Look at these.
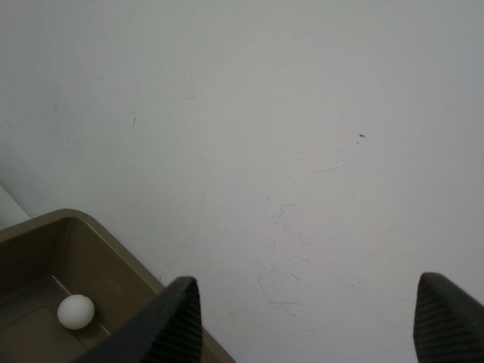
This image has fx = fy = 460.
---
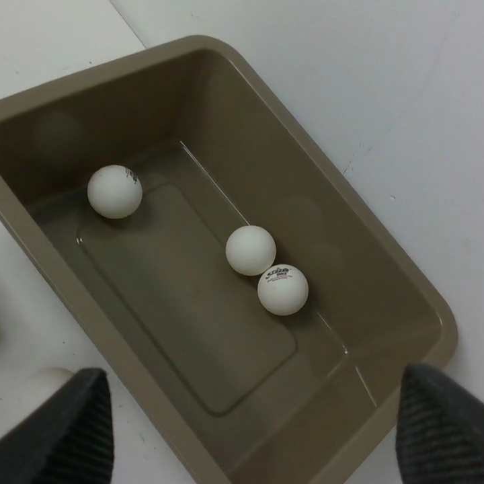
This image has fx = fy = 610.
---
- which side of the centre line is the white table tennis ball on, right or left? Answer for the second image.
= left
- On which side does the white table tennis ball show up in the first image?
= left
